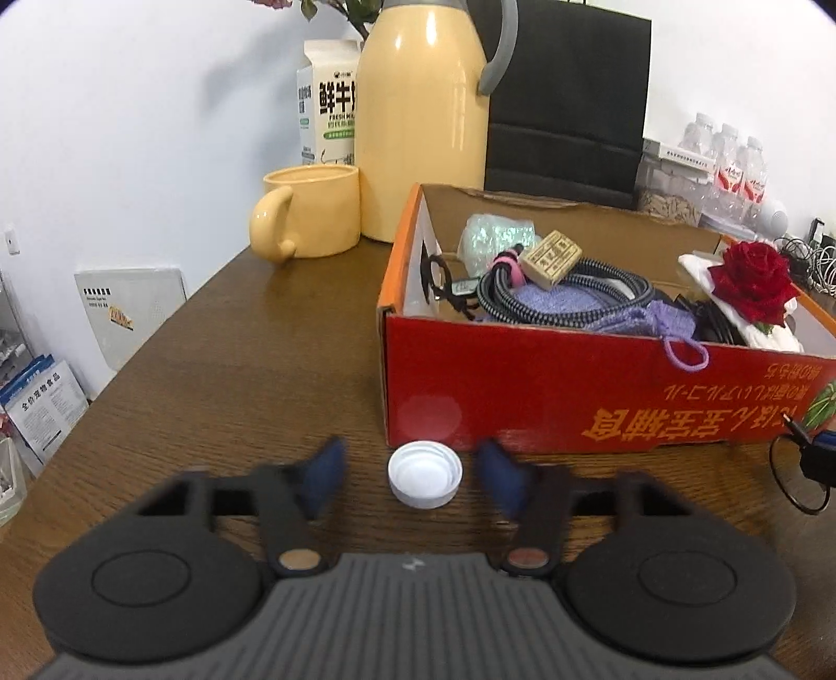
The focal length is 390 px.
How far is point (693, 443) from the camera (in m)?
0.171
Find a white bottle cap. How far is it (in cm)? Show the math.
Location: (425, 471)
Endpoints: (388, 474), (461, 474)
Size in the image = 461 − 388 = 73 px
Actual size ≈ 2.9 cm
Distance from the camera = focal length × actual size / size in the image = 390 × 2.9 / 73 = 15.5 cm
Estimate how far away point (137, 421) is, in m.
0.177
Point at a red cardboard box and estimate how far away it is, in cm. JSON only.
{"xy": [460, 381], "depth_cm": 14.3}
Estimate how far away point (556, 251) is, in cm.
20.3
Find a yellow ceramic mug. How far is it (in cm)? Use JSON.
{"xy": [309, 208], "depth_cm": 32.9}
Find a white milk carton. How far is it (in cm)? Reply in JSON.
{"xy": [326, 81], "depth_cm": 36.0}
